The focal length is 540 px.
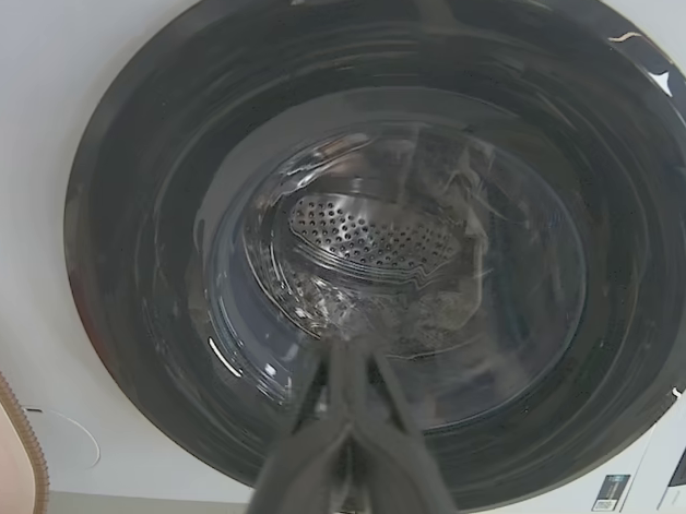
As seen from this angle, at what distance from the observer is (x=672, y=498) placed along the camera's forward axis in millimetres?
597

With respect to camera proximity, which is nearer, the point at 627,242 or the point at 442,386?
the point at 627,242

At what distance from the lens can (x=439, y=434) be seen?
523 mm

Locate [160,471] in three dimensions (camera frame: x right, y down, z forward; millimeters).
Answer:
(-232, 271, 657)

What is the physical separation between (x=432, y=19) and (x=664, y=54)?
0.15m

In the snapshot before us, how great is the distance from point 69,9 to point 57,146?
0.11m

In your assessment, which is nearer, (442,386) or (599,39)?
(599,39)

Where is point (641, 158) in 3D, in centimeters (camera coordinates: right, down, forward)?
(19.8, -6.5, 36.0)

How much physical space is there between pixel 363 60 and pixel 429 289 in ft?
0.72

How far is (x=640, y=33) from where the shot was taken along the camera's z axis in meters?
0.34

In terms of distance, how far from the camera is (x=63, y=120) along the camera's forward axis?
437 mm

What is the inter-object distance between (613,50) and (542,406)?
0.29m

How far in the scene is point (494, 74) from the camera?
354 mm

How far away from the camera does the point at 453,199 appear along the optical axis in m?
0.44

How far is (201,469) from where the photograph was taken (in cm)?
64.3

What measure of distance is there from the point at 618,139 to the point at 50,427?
2.187 ft

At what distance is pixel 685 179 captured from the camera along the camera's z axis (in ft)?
1.20

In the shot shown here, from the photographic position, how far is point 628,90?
1.137 ft

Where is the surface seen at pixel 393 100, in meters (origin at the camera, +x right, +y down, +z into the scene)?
(0.035, -0.108, 0.386)

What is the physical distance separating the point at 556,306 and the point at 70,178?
39.1 cm
